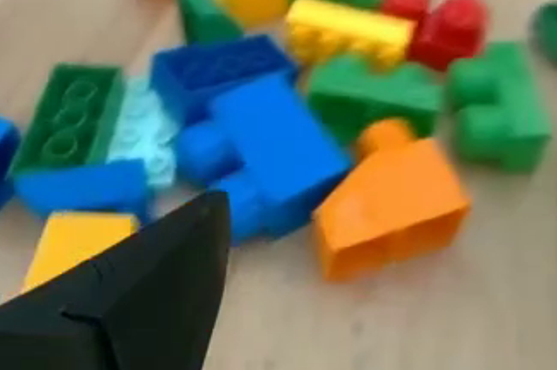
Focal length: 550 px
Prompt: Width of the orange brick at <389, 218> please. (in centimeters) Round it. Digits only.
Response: 6

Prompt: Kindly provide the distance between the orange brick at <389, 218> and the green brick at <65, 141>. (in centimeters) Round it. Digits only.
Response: 15

